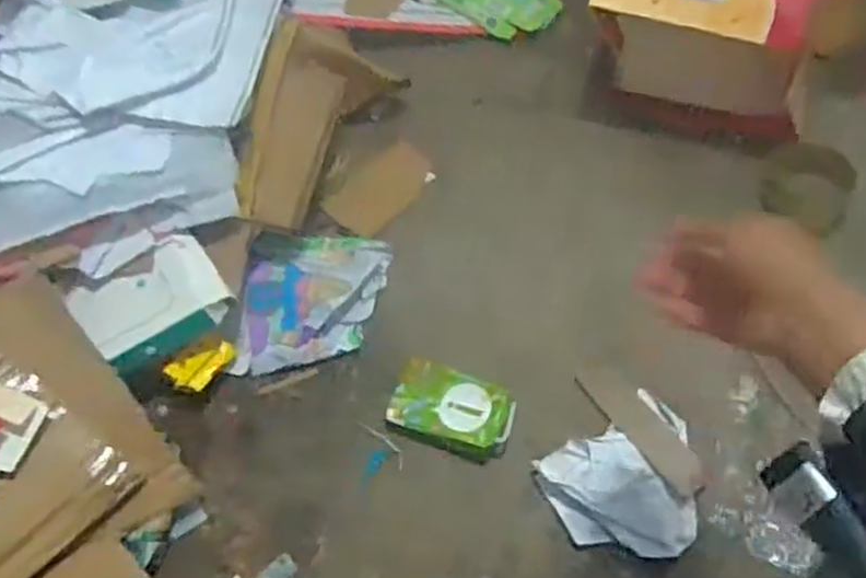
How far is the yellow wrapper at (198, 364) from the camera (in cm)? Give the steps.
Edge pixels: (168, 386), (232, 344)
True size ≈ 7.7 cm
Size in the image = √((232 − 168)² + (386 − 344)²) = 77 px
Focal length ≈ 820 px
Distance from the camera = focal length × true size / size in the image = 820 × 7.7 / 77 = 82.0 cm
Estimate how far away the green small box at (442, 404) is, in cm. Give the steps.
Edge pixels: (394, 388), (511, 431)
True size ≈ 12.2 cm
Size in the image = √((511 − 394)² + (431 − 388)²) = 125 px
Distance from the camera = focal length × true size / size in the image = 820 × 12.2 / 125 = 80.0 cm
